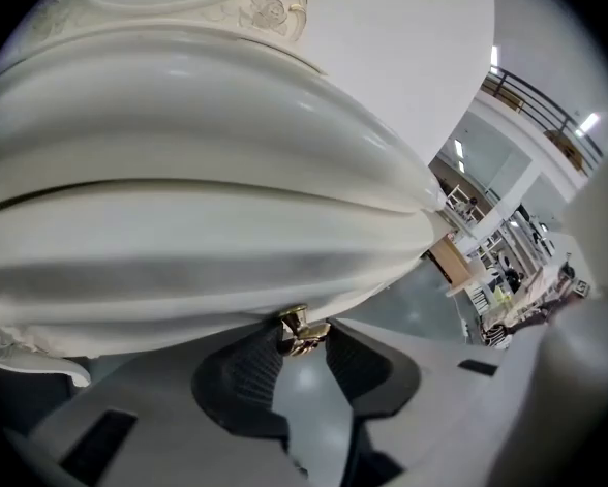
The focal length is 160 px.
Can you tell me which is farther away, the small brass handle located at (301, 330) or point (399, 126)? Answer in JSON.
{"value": "point (399, 126)"}
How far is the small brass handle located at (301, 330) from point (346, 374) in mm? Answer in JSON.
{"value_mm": 37}
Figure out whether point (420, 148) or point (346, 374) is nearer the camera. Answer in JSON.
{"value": "point (346, 374)"}
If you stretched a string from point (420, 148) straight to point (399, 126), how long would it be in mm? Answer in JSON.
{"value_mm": 418}
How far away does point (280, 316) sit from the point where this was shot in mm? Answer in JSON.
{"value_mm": 89}
